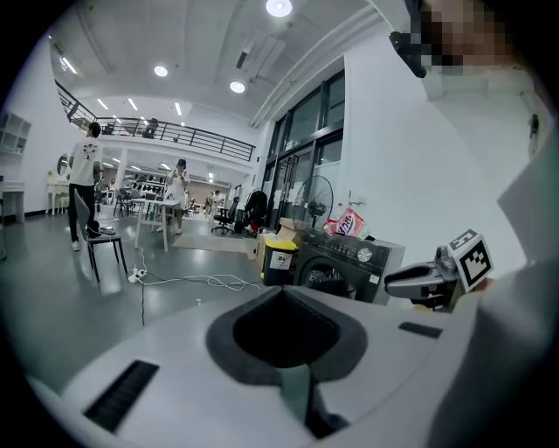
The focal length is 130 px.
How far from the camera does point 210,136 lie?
4.523m

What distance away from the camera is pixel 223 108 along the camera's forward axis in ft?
14.113

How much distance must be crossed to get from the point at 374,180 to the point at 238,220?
13.230ft

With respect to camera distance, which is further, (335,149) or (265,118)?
(265,118)

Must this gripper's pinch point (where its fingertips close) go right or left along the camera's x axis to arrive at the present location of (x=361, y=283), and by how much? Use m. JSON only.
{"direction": "right", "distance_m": 0.388}

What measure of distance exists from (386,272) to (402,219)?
824 mm

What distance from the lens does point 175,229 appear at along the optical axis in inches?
103.93

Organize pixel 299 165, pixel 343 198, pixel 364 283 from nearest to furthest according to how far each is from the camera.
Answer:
pixel 364 283
pixel 343 198
pixel 299 165

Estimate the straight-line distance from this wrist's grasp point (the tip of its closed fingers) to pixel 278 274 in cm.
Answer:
153.2

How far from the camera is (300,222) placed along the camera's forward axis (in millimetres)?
2029

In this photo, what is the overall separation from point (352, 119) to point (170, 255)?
331.5cm

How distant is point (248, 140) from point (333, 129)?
14.970ft

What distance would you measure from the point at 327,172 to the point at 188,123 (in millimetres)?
5847

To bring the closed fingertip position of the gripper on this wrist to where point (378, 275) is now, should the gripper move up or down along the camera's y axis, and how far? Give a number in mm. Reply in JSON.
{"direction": "down", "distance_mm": 178}

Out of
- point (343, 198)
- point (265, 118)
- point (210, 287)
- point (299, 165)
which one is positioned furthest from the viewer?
point (265, 118)

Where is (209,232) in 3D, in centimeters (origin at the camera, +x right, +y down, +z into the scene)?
(-200.6, 24.2, 345.8)

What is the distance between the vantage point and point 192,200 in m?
5.230

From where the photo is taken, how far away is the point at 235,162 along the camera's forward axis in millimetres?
5122

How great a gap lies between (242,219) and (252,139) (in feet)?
12.685

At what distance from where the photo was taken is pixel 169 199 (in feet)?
7.434

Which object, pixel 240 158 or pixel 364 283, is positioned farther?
pixel 240 158

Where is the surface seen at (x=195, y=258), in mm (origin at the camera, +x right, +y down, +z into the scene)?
(-1291, 528, 1770)

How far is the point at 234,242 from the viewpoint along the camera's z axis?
301.9 cm

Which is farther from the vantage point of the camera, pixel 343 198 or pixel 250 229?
pixel 250 229

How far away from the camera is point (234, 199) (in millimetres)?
3961

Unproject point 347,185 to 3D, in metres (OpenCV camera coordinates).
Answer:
(0.834, -0.483, 1.515)

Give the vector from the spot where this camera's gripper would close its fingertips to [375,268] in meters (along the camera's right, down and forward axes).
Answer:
(0.424, 0.149, 0.401)
